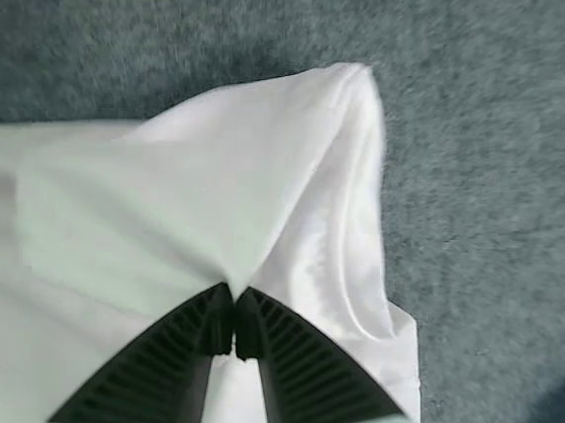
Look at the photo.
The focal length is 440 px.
point x=454, y=260 depth value (cm):
24.8
point x=475, y=371 camera range (cm):
24.9
point x=555, y=288 camera range (cm):
24.3
